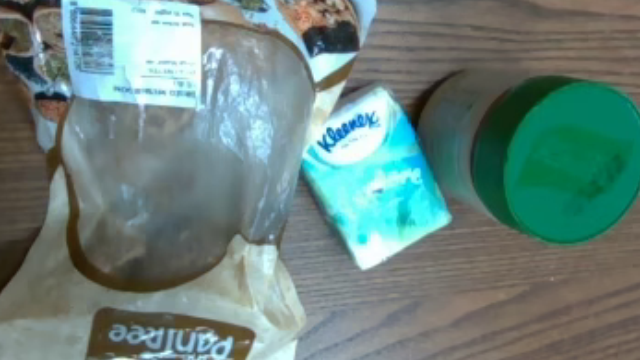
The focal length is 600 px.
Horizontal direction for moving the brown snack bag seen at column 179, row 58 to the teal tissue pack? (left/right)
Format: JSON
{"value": "right"}
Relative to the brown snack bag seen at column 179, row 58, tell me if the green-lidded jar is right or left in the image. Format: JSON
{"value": "right"}
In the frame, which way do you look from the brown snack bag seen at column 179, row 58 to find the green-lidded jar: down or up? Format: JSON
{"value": "down"}
